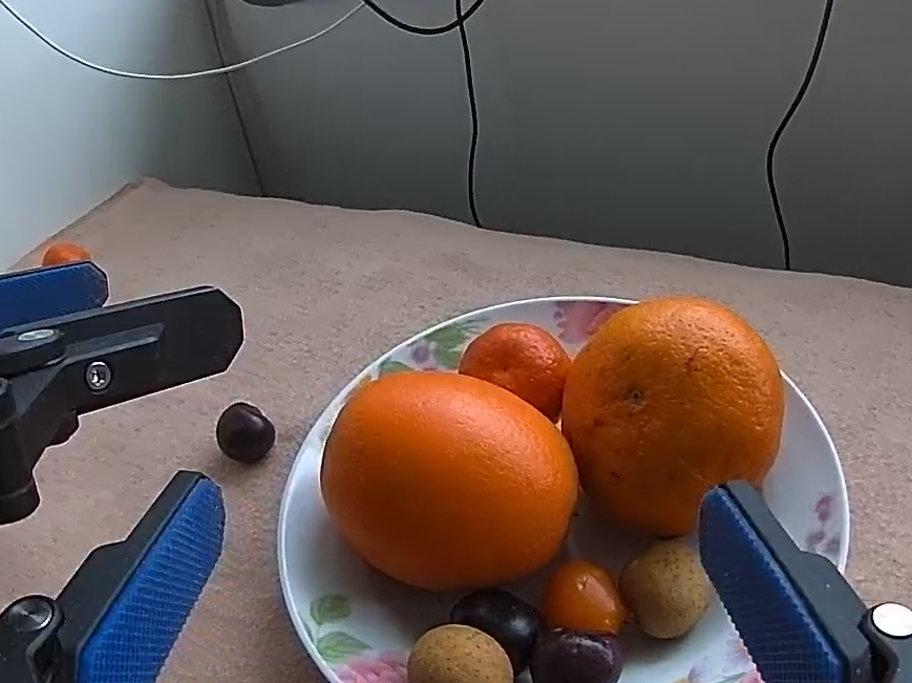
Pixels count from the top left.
Operator: Which would take more copies to span the length of a table: the dark round fruit near (571, 664) or the bigger orange near (449, 485)?
Robot: the dark round fruit
Operator: Does the dark round fruit near (571, 664) need a smaller clear spot on the shelf than the bigger orange near (449, 485) before the robot sets it down?
Robot: yes
